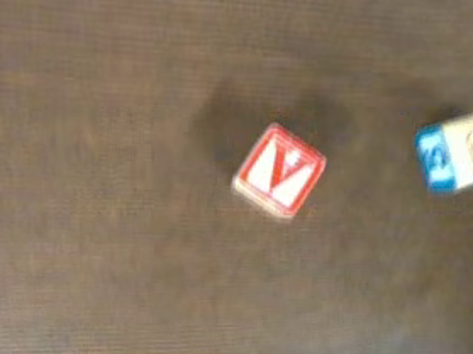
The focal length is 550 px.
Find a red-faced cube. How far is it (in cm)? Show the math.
Pixel: (280, 171)
Endpoints: (259, 204), (301, 140)
Size in the image = √((301 − 259)² + (204 − 140)²) = 77 px
Physical size ≈ 3.3 cm
Distance from the camera = focal length × physical size ÷ size in the image = 550 × 3.3 ÷ 77 = 23.6 cm
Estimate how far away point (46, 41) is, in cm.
25.9
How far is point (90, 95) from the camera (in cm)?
26.1
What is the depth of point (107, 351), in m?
0.258
